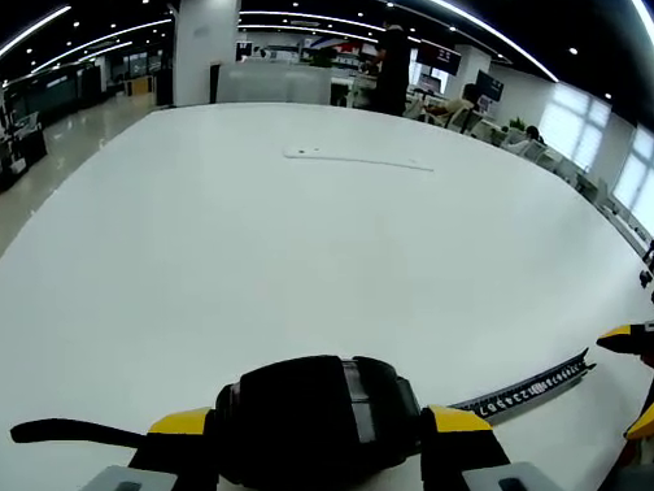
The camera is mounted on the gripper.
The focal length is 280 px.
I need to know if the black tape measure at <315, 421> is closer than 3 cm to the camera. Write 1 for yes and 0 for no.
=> 0
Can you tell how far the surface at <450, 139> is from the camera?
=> about 89.5 cm
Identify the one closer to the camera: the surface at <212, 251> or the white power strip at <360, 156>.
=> the surface at <212, 251>
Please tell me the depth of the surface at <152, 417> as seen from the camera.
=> about 11.7 cm
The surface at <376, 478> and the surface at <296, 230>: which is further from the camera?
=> the surface at <296, 230>
